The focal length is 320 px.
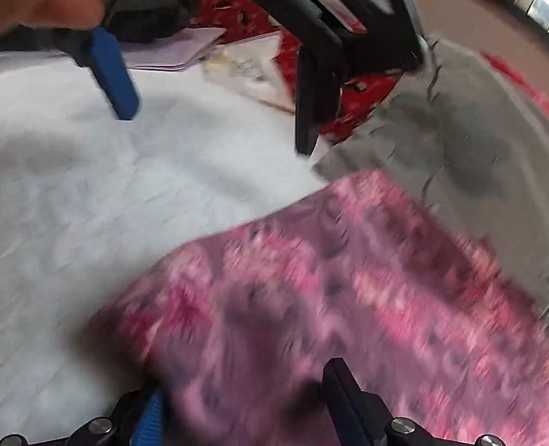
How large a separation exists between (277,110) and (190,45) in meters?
0.191

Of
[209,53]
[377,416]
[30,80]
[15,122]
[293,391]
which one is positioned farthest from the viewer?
[209,53]

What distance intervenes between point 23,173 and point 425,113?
1.132 ft

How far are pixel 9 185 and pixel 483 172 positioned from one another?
37.5cm

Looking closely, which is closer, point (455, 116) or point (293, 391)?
point (293, 391)

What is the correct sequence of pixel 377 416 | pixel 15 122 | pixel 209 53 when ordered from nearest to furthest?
pixel 377 416 → pixel 15 122 → pixel 209 53

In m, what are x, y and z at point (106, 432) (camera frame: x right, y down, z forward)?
(-0.042, 0.052, 0.061)

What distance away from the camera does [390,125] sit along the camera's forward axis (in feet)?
1.014

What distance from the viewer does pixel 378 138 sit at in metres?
0.302

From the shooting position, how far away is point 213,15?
51.5cm

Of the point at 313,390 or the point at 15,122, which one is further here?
the point at 15,122

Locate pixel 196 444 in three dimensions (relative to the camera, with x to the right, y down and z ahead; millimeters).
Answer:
(-25, 73, 86)

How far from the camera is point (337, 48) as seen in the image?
114 mm

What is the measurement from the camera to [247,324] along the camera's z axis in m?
0.117

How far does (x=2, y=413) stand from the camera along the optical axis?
0.060m

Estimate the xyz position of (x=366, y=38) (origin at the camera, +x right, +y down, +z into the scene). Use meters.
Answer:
(0.036, -0.071, 0.106)

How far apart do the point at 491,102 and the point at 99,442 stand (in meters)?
0.405

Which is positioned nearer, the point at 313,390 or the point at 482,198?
the point at 313,390

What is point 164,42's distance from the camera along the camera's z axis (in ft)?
1.397

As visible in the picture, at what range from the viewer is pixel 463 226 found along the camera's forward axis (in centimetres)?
26.6

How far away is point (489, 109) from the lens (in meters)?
0.276

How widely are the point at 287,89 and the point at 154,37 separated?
0.215m

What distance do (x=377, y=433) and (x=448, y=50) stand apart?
40.0 cm
